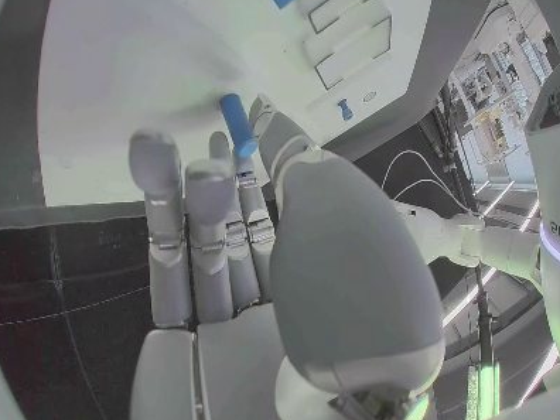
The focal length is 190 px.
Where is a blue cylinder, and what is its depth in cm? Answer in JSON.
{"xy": [245, 142], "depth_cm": 12.9}
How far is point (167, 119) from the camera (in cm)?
13.0
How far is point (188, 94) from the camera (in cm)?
12.3
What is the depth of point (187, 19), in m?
0.078
